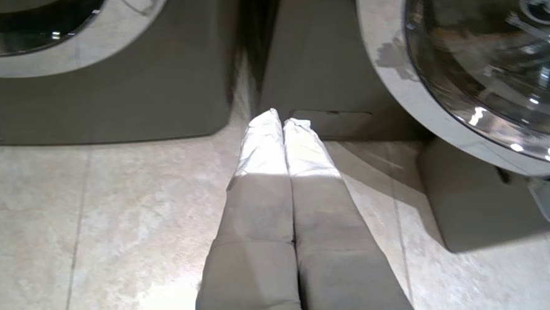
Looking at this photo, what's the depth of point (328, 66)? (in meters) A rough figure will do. 0.67 meters
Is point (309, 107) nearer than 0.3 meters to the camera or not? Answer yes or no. no
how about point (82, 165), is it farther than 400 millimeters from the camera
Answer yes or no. yes
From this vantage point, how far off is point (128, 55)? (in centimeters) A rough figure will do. 59 centimeters
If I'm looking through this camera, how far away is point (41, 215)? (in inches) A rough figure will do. 31 inches
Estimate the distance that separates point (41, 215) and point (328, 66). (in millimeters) 636 millimeters
